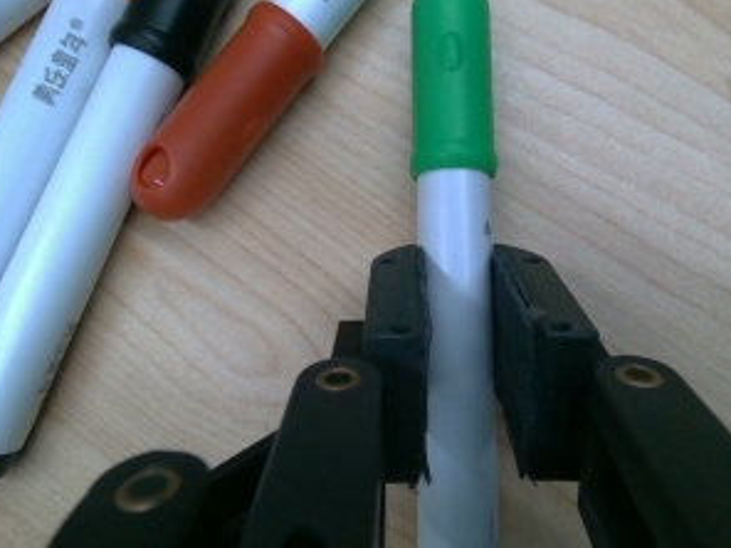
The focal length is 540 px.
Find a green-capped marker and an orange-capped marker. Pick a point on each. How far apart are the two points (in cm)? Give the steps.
Green-capped marker: at (455, 188), depth ≈ 8.6 cm
Orange-capped marker: at (221, 104), depth ≈ 10.2 cm
Offset across the image ≈ 4.7 cm
Depth offset = 10.2 − 8.6 = 1.6 cm
Total distance = √(offset across the image² + depth offset²) = √(4.7² + 1.6²) = 5.0 cm
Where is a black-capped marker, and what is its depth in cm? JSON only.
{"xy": [72, 240], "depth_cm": 10.1}
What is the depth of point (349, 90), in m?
0.118
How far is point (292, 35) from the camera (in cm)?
10.4
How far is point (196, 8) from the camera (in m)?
0.108
